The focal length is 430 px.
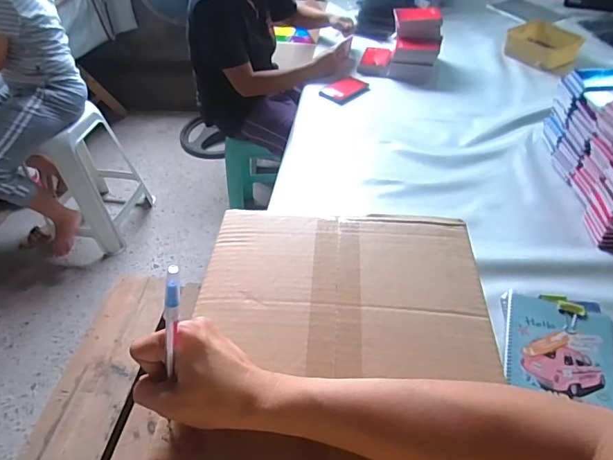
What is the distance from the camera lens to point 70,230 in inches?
82.71

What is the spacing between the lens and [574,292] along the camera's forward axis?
2.656 feet

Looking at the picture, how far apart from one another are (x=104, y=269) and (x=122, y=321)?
645 millimetres

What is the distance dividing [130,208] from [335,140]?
1.574 m

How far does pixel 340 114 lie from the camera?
4.377 feet

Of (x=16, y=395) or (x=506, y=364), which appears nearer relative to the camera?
(x=506, y=364)

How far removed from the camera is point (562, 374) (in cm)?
66.6

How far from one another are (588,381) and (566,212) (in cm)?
43.6

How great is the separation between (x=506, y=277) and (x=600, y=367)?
0.703 ft

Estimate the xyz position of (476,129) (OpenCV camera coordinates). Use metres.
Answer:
(0.478, -0.284, 1.226)

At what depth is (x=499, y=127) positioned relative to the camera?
3.992ft

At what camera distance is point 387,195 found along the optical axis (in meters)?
1.054

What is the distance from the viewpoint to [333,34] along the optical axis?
1762 millimetres

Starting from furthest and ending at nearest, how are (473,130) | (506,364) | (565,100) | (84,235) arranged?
(84,235) > (473,130) > (565,100) > (506,364)

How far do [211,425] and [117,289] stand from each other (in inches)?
65.47

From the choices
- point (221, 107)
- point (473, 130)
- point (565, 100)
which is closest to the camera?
point (565, 100)

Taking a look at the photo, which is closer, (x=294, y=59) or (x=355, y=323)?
(x=355, y=323)

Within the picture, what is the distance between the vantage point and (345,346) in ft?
1.219

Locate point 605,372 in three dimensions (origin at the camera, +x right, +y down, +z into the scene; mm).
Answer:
(453, 216, 672)

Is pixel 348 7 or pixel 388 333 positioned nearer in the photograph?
pixel 388 333

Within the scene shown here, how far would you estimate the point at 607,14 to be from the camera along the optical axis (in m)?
1.736

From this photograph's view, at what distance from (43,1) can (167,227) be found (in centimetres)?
118.5

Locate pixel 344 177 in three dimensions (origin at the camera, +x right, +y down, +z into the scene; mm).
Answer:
(98, -137, 1121)
